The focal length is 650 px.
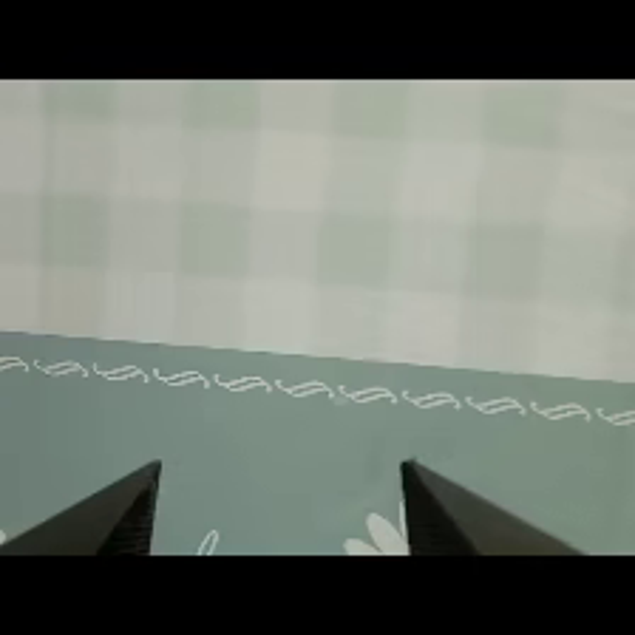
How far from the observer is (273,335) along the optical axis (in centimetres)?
37.6

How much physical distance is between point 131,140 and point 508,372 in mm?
251

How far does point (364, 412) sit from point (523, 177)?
0.157 metres

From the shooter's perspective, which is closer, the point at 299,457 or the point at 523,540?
the point at 523,540

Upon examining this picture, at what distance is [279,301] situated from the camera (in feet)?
1.225

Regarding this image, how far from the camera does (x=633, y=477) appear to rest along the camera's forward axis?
1.221ft

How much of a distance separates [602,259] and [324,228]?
0.505ft

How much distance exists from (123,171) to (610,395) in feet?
0.997

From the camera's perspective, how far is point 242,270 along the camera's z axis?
0.372m

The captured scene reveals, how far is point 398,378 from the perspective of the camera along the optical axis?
37.4 centimetres

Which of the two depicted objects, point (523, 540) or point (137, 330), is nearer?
point (523, 540)

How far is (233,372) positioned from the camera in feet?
1.246

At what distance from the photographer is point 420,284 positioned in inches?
14.47

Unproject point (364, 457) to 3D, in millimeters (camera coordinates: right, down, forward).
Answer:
(52, 61, 380)

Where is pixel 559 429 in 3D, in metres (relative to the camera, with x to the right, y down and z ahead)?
(0.162, 0.044, 0.372)

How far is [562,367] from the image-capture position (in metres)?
0.368

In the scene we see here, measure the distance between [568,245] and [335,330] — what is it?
0.447 ft

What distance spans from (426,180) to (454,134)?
28 mm

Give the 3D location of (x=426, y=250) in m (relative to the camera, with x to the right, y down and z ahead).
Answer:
(0.085, -0.057, 0.365)

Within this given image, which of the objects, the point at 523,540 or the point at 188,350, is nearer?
the point at 523,540

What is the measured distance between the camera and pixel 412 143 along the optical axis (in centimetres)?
35.9
